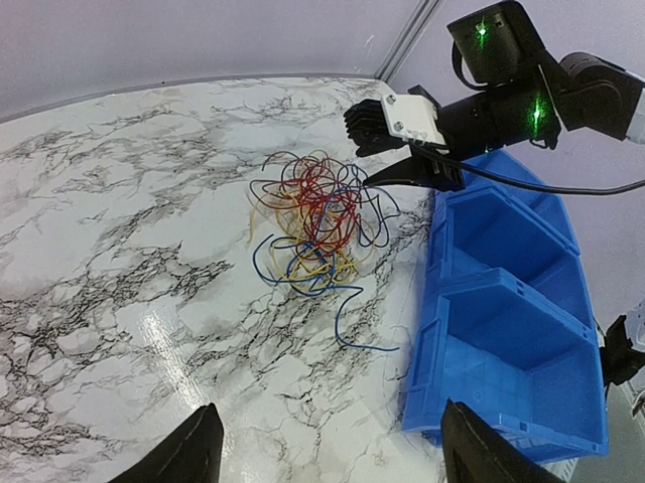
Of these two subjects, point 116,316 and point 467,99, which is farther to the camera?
point 467,99

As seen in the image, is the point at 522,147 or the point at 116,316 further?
the point at 522,147

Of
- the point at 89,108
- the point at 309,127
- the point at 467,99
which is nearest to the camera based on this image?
the point at 467,99

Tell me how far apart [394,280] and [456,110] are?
0.686ft

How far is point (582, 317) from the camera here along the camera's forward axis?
0.37 metres

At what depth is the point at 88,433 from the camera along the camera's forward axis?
191 mm

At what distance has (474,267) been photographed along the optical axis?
47.7cm

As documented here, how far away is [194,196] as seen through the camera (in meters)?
0.35

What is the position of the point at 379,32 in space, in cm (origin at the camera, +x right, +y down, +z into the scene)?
(11.3, -48.0, 64.8)

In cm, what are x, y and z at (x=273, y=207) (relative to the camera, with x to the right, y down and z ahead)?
(-6.4, -4.7, 38.9)

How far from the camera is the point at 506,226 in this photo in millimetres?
432

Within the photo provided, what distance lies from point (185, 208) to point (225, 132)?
0.480 feet

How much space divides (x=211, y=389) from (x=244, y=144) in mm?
310

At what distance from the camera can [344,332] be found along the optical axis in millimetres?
336

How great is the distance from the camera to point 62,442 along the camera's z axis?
177 millimetres

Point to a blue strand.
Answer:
(338, 323)

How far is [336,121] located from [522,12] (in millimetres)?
383

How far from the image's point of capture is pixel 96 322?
241mm
